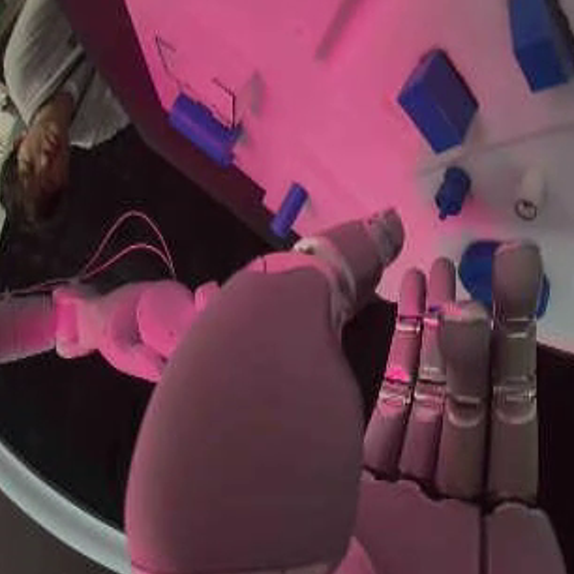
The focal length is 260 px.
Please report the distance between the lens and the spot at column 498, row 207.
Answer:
9.2cm
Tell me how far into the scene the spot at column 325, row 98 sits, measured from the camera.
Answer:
12.0cm
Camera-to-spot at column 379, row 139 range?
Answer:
11.8cm
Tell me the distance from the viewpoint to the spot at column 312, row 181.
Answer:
20.9cm
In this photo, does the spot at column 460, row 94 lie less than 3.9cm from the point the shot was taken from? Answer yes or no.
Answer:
no
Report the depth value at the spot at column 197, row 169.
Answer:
62.1cm
